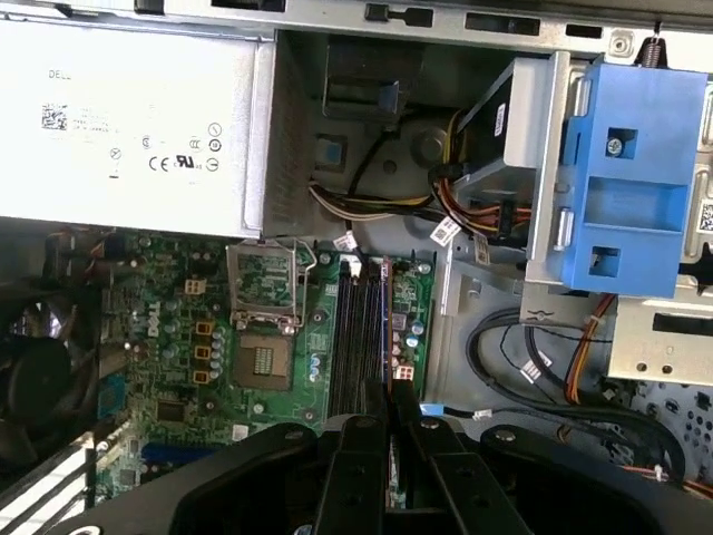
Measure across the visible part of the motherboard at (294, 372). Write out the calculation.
Physical span ≈ 22.5 cm
Edges: (122, 365), (423, 378)
Span in the image = √((423 - 122)² + (378 - 365)²) = 301 px
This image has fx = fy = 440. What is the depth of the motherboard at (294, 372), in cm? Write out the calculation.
Distance from the camera = focal length × physical span / span in the image = 440 × 22.5 / 301 = 32.9 cm
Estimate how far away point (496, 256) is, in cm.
30.7
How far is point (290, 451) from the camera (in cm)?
10.3
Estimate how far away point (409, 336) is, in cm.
31.5
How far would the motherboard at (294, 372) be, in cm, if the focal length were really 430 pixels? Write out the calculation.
Distance from the camera = focal length × physical span / span in the image = 430 × 22.5 / 301 = 32.1 cm
